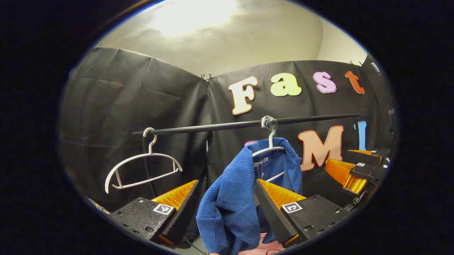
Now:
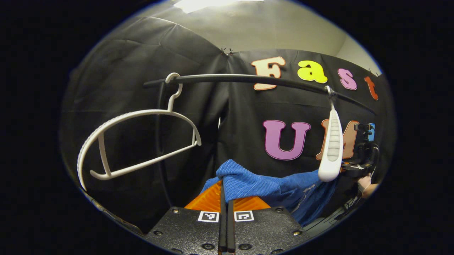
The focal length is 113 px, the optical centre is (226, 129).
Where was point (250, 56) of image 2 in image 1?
[227, 79]
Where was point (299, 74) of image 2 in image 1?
[273, 90]
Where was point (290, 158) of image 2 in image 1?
hidden
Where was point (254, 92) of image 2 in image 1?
[233, 117]
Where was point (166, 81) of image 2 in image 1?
[144, 135]
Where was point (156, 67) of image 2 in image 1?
[141, 108]
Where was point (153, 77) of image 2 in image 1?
[141, 117]
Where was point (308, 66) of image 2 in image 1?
[281, 79]
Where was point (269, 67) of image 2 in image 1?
[244, 89]
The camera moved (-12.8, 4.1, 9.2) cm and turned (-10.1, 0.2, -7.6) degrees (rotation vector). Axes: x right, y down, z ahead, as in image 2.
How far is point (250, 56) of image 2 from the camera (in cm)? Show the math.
Same point in image 1: (227, 79)
Lens distortion: too large to triangulate
Depth by eye ≈ 82.0 cm
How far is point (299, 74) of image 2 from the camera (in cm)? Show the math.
Same point in image 1: (273, 90)
Lens distortion: too large to triangulate
Depth by eye ≈ 57.9 cm
